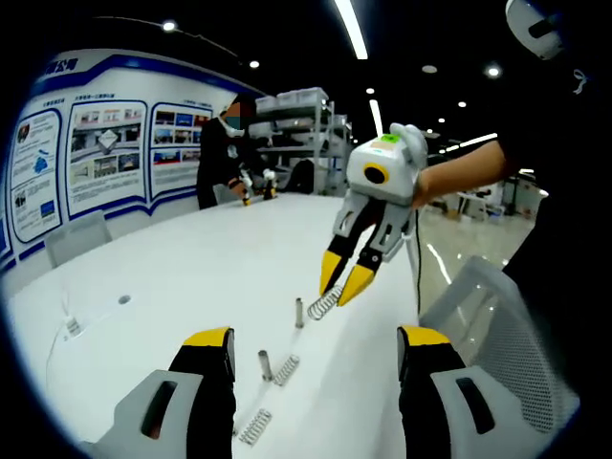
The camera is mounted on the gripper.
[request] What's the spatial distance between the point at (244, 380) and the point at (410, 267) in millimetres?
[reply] 507
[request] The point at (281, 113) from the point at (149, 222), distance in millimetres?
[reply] 2153
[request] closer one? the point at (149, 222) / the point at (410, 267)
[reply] point at (410, 267)
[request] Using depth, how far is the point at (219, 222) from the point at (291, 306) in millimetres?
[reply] 704
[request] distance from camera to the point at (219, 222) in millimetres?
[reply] 912
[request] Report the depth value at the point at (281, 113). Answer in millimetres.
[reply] 2383
